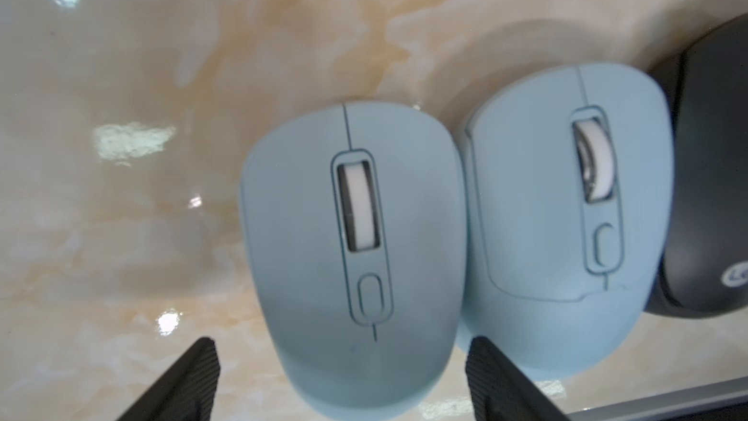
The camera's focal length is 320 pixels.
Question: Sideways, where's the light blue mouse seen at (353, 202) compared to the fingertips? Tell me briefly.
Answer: Approximately 0.2 centimeters to the right.

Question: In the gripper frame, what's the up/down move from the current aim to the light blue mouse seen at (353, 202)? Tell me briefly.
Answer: About 4.8 centimeters up.

